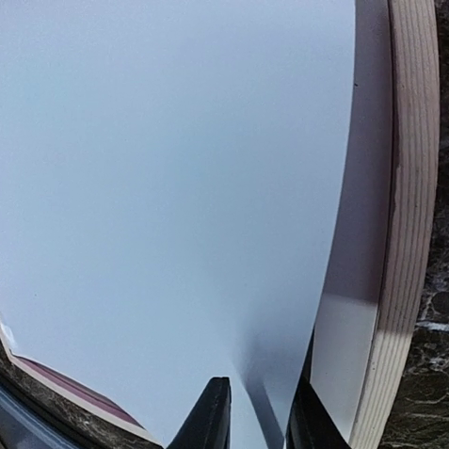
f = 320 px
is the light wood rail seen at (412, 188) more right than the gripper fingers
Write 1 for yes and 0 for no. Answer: 1
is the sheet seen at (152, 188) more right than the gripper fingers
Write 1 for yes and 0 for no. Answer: 0
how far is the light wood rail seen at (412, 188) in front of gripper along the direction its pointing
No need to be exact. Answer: Measured along the approach axis, the fingertips are short of the light wood rail seen at (412, 188) by 3 cm.
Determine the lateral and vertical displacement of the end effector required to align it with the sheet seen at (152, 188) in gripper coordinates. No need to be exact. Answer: To line the gripper up with the sheet seen at (152, 188) in its own frame, it should move 5 cm left and 4 cm up.
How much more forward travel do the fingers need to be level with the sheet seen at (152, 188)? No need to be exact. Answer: The axial distance from the jaws to the sheet seen at (152, 188) is 7 cm.
